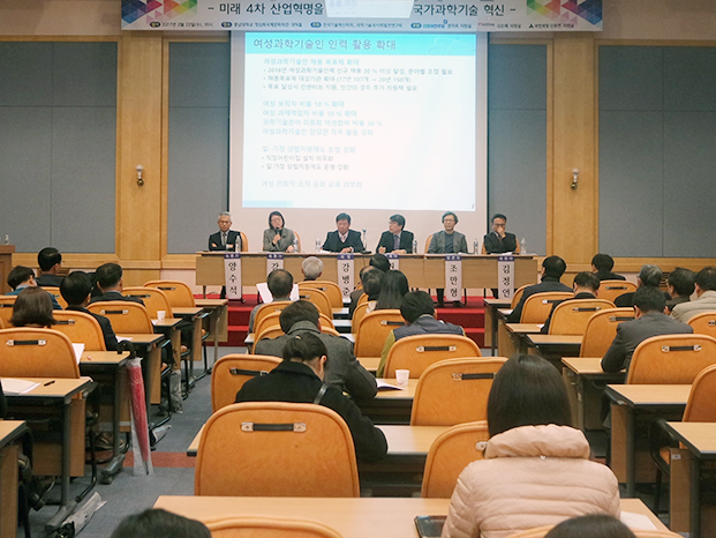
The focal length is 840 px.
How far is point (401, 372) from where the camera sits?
3.79 m

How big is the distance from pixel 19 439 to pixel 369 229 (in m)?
8.12

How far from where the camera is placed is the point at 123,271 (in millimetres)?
11725

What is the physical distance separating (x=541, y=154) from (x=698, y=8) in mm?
2914

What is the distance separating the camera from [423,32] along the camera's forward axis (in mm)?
11235

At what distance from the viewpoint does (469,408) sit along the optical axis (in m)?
3.22

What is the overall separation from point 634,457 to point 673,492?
57cm

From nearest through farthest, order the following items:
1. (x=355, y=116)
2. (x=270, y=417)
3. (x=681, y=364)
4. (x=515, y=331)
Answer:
(x=270, y=417)
(x=681, y=364)
(x=515, y=331)
(x=355, y=116)

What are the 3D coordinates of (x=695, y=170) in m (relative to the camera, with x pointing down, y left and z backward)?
(-1.36, -4.68, -11.71)

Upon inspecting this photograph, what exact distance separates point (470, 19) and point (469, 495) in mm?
10161

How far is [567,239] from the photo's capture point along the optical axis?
1161 centimetres

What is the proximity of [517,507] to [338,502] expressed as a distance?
25.9 inches

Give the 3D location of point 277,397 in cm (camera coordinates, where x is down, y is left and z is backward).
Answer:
(41, 26, -268)

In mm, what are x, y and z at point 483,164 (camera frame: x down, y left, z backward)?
(-1397, -1684, -11324)

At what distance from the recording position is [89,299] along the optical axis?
5626mm

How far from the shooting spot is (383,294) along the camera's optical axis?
541 centimetres

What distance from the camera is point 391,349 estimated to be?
13.0 feet

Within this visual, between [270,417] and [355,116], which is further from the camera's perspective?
[355,116]

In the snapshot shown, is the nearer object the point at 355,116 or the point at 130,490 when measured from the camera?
the point at 130,490

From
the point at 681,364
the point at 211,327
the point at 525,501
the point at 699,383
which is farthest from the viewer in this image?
the point at 211,327

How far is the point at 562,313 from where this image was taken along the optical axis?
552 cm

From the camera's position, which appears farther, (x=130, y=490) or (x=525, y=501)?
(x=130, y=490)

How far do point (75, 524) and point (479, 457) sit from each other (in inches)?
86.5
